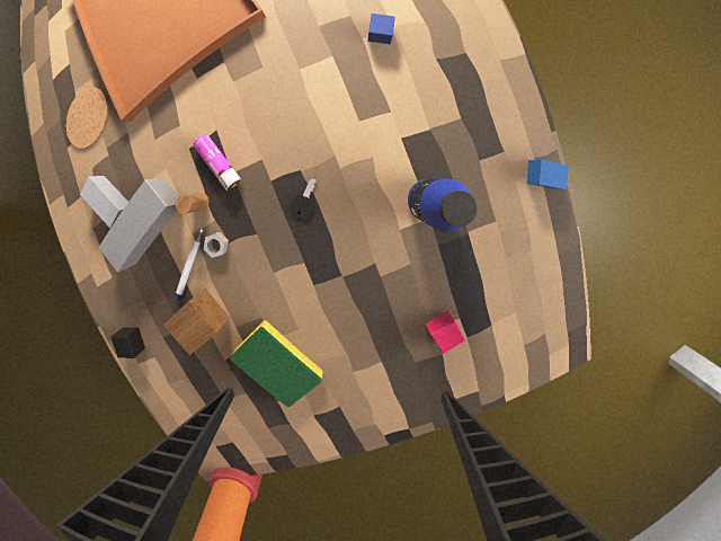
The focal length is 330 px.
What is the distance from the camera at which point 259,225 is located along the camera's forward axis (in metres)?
0.37

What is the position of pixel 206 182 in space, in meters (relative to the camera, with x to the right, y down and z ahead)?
(-0.182, -0.105, 0.357)

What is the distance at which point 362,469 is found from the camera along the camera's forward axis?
1302 millimetres

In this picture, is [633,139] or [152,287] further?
[633,139]

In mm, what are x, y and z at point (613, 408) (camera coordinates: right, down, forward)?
(1337, 729, 1301)

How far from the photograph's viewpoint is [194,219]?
0.37 m

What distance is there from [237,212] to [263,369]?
0.641 ft

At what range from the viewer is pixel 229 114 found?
0.34m

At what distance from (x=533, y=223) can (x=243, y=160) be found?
361mm

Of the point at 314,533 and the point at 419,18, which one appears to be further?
the point at 314,533

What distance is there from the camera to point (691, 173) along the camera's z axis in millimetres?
980

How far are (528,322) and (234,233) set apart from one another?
0.40 meters

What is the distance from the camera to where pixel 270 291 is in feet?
1.30

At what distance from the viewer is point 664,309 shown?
3.800 feet

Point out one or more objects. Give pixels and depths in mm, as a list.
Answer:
- cube [445, 331]: 381 mm
- cylinder [192, 203]: 319 mm
- block [196, 321]: 352 mm
- bottle [442, 203]: 265 mm
- key [303, 202]: 365 mm
- battery [216, 161]: 332 mm

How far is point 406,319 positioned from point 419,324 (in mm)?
19

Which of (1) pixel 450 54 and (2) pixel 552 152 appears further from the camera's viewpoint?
(2) pixel 552 152

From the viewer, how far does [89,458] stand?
4.335 feet
